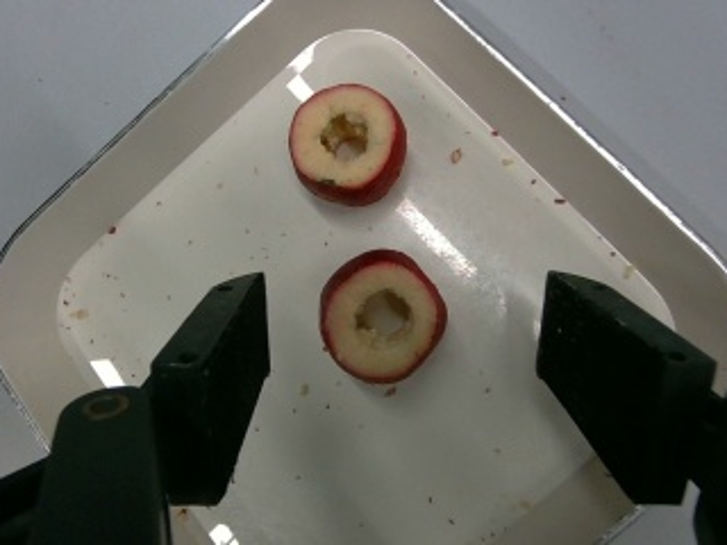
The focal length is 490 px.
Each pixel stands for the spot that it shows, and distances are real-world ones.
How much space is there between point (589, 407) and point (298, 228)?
8.5 centimetres

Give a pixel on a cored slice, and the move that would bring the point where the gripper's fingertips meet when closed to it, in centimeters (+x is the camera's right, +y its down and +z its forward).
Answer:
(385,314), offset (-0.3, 0.1, 0.2)

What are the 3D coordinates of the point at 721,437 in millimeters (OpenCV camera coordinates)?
(45, 21, 62)

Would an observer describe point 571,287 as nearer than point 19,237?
Yes

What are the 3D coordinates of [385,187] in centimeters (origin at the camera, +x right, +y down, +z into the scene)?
(0.5, -2.1, 12.5)

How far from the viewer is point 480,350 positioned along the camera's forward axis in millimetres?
125

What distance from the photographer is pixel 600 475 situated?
4.46 inches

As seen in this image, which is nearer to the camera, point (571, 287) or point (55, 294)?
point (571, 287)

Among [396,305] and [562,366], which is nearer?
[562,366]

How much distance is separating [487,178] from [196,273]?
0.278ft

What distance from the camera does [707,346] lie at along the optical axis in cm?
11.2

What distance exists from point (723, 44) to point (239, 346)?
5.64 inches

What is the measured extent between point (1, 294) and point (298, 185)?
8.7 cm

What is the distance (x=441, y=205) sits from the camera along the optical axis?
0.132 metres

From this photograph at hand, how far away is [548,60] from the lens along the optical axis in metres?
0.136

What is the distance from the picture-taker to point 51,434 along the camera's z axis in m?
0.125

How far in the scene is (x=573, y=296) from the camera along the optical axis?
0.284ft

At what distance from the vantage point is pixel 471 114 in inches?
5.28
